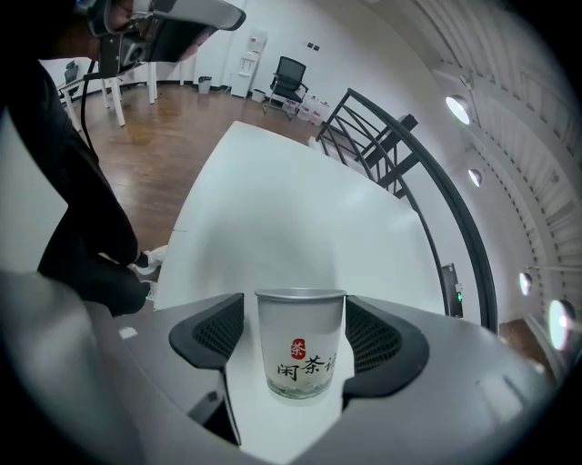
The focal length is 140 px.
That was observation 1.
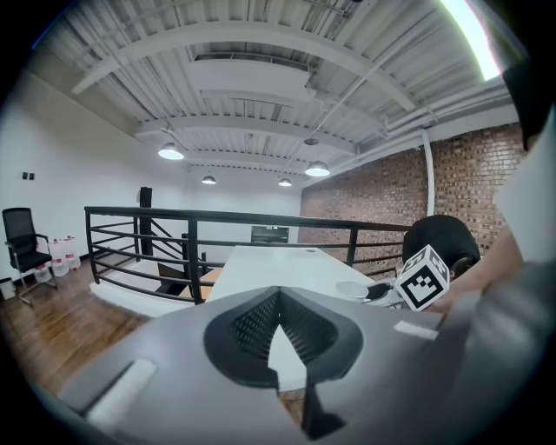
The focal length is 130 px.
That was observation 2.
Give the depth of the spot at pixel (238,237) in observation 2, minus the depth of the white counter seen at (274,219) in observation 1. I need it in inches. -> 213.0
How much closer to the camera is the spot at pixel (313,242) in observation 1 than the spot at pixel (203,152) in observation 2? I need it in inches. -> 146.8
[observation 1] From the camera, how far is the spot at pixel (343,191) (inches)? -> 11.0
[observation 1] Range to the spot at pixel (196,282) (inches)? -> 4.4
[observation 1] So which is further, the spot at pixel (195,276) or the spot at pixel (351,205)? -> spot at pixel (351,205)
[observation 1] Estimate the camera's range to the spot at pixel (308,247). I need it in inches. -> 7.2
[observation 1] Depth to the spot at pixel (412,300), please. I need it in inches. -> 9.5
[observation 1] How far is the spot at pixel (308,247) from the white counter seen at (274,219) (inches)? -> 2.3
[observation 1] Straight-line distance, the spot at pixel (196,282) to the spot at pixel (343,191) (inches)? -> 11.6
